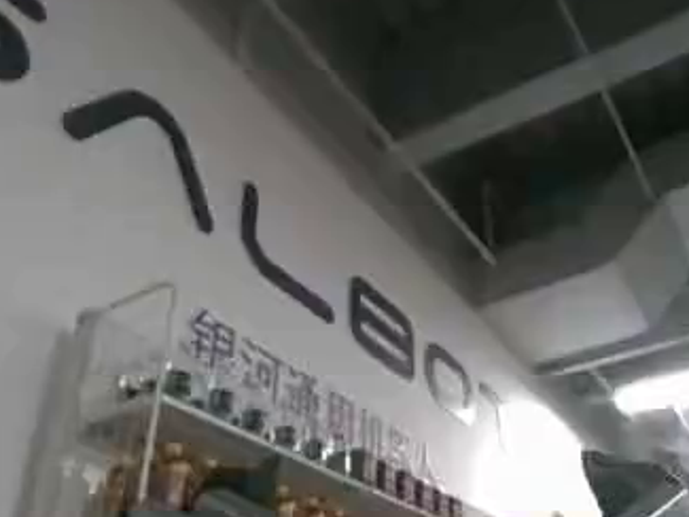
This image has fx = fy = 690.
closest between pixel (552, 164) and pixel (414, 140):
pixel (414, 140)
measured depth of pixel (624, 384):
2.7 meters
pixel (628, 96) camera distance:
2.1 meters
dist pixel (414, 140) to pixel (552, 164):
0.6 meters
